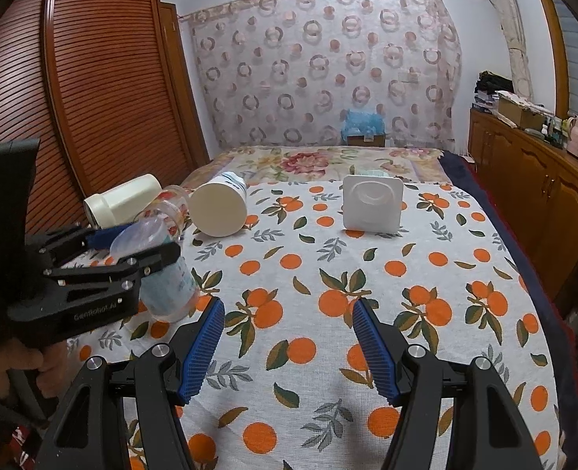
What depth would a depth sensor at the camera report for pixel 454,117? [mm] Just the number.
1525
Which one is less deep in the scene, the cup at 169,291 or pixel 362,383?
pixel 362,383
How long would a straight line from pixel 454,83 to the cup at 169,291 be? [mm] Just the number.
2259
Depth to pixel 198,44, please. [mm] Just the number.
1630
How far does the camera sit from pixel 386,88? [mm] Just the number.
1602
